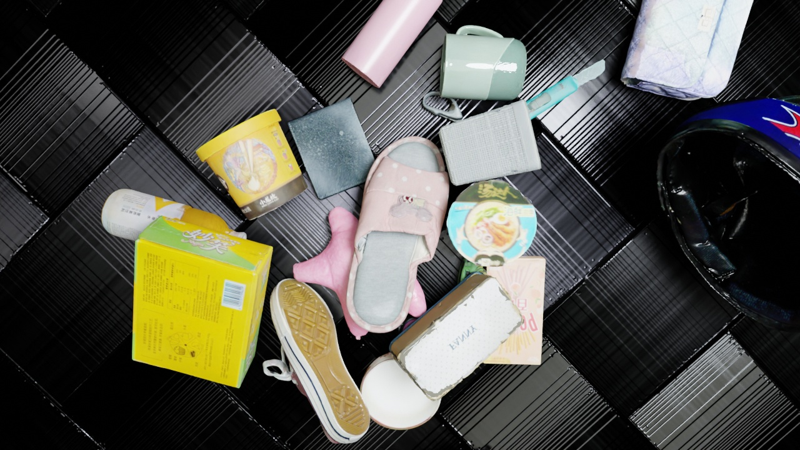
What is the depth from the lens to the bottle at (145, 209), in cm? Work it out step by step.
Opposite edges: (104, 202), (246, 238)
Physical size parallel to the image plane: about 20.4 cm
Apparent size = sqrt((246 - 104)^2 + (238 - 202)^2) = 146 px
Focal length: about 570 px
Depth = focal length * physical size / apparent size = 570 * 20.4 / 146 = 79.6 cm
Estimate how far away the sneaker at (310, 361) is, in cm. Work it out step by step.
Opposite edges: (282, 280), (343, 443)
Physical size parallel to the image plane: about 24.3 cm
Apparent size = sqrt((343 - 282)^2 + (443 - 280)^2) = 174 px
Depth = focal length * physical size / apparent size = 570 * 24.3 / 174 = 79.6 cm
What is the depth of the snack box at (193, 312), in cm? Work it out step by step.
Opposite edges: (212, 230), (176, 371)
Physical size parallel to the image plane: about 19.5 cm
Apparent size = sqrt((212 - 176)^2 + (371 - 230)^2) = 146 px
Depth = focal length * physical size / apparent size = 570 * 19.5 / 146 = 76.1 cm
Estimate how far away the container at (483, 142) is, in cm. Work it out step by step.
Opposite edges: (443, 155), (534, 133)
Physical size parallel to the image plane: about 12.3 cm
Apparent size = sqrt((534 - 443)^2 + (155 - 133)^2) = 94 px
Depth = focal length * physical size / apparent size = 570 * 12.3 / 94 = 74.6 cm
